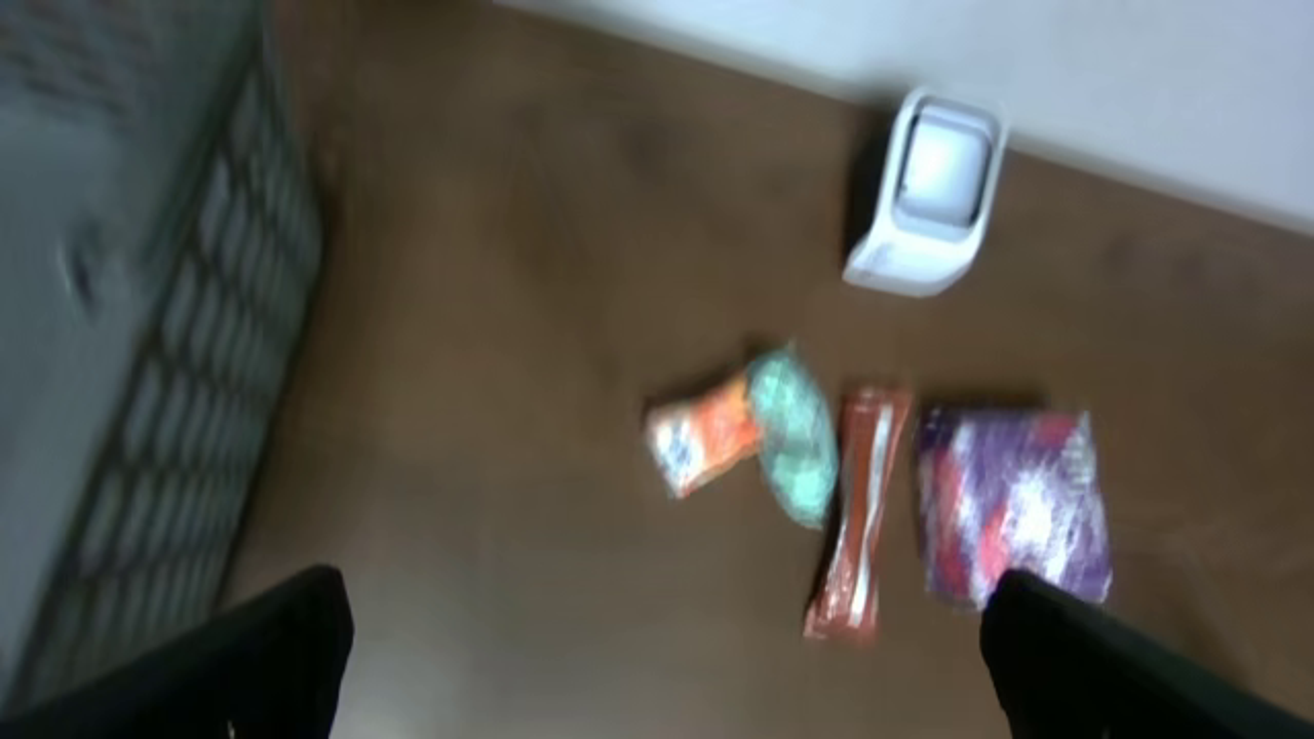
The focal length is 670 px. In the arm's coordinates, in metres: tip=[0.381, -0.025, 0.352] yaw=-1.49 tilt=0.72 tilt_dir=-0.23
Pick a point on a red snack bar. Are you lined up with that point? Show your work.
Red snack bar: pixel (842, 612)
Spot straight below the gripper: (512, 541)
Gap right in the image ≈ 0.224 m
Gap up in the image ≈ -0.046 m
Image right, in the arm's axes = (cos(yaw), sin(yaw)) = (cos(-1.49), sin(-1.49)) = (0.081, -0.997)
Image up, in the arm's axes = (-sin(yaw), cos(yaw)) = (0.997, 0.081)
Move = gap right * image right + gap up * image up = 0.224 * (0.081, -0.997) + (-0.046) * (0.997, 0.081) = (-0.028, -0.227) m
New position = tip + move = (0.381, -0.025) + (-0.028, -0.227) = (0.353, -0.252) m
Length of the move = sqrt((-0.028)^2 + (-0.227)^2) = 0.229 m
Lined up (within 0.02 m)? 0.229 >= 0.02, so no
